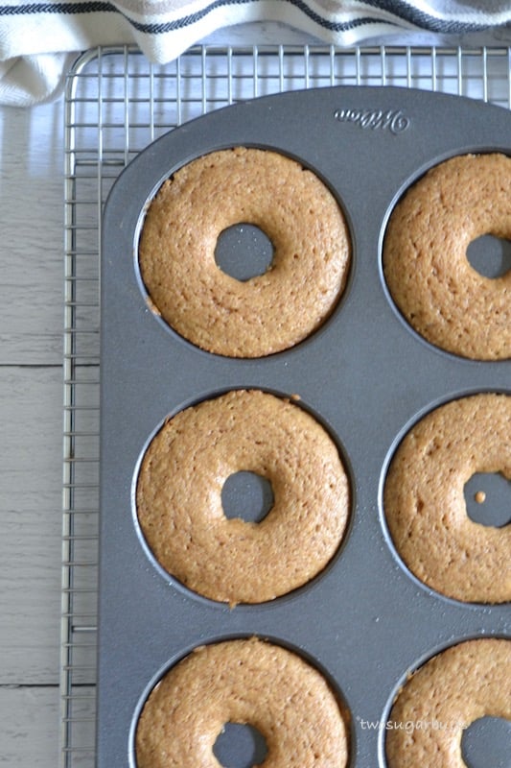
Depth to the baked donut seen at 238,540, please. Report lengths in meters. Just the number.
0.53
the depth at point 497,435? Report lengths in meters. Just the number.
0.54
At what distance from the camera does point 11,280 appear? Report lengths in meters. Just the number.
0.58
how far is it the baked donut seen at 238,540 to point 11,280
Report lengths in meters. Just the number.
0.15
